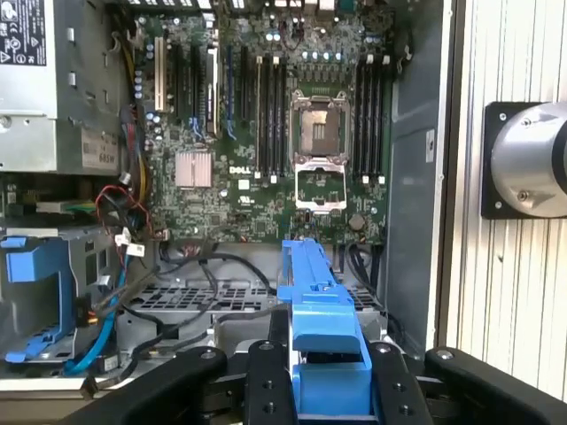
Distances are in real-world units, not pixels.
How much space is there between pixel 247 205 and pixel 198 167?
79 millimetres

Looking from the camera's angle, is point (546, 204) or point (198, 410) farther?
point (546, 204)

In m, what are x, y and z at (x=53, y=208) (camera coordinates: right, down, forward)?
(-0.241, -0.009, 0.365)

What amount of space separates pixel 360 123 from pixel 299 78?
9.7cm

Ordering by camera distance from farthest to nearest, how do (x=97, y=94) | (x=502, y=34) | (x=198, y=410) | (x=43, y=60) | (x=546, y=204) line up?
(x=502, y=34) → (x=546, y=204) → (x=97, y=94) → (x=43, y=60) → (x=198, y=410)

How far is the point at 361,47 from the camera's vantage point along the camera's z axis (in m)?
0.447

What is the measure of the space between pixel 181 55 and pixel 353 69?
220 millimetres

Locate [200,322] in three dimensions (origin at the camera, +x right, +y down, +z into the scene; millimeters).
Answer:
(-91, 116, 387)

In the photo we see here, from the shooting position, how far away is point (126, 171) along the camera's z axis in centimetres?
44.3

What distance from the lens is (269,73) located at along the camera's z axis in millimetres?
442

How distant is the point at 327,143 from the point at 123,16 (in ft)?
0.897

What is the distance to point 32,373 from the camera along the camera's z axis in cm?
31.7

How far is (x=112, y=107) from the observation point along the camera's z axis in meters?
0.398

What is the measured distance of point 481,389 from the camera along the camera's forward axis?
0.096 metres

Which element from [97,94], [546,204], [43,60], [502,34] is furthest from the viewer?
[502,34]

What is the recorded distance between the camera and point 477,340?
0.523 metres

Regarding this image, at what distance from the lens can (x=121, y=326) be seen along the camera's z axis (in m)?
0.382

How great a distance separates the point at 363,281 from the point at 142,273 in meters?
0.297

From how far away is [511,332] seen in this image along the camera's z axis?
1.729 ft

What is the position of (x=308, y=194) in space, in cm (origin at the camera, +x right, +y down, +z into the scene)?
(3.4, -3.0, 46.2)

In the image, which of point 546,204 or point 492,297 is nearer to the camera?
point 546,204

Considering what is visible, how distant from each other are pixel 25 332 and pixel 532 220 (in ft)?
2.187

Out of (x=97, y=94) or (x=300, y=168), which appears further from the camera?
(x=300, y=168)
